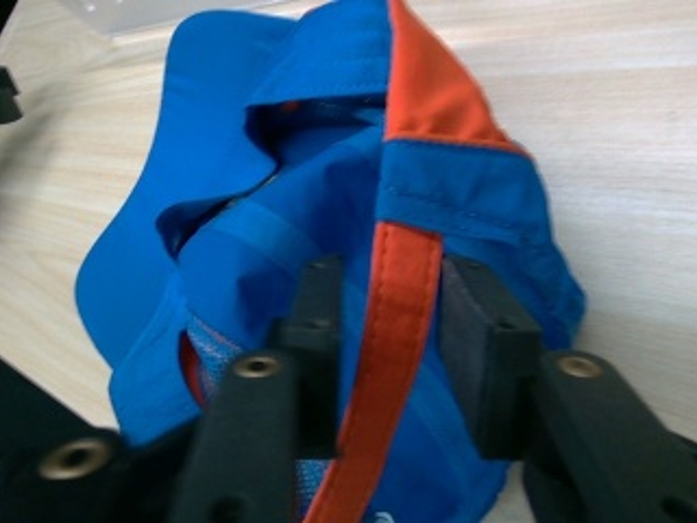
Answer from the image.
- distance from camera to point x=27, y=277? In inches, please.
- About 12.5 inches.
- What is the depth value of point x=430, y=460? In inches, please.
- About 4.3 inches.
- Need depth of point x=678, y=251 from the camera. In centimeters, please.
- About 13.0 centimeters.
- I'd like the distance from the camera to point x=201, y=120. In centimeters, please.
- About 24.1 centimeters.
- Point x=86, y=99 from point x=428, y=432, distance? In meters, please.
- About 0.377 meters.
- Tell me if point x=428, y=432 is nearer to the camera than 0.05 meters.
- No.
